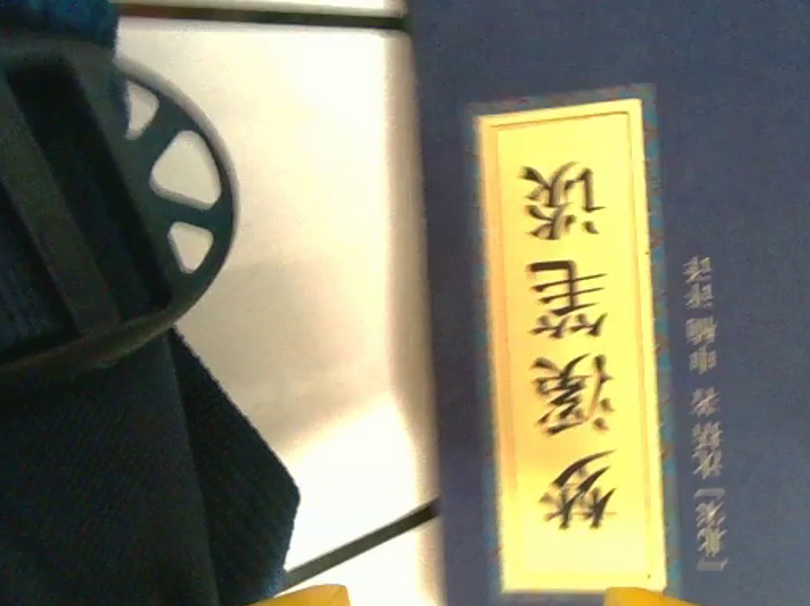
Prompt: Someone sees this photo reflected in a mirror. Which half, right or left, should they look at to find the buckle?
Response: right

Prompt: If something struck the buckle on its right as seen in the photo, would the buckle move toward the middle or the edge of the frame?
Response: the edge

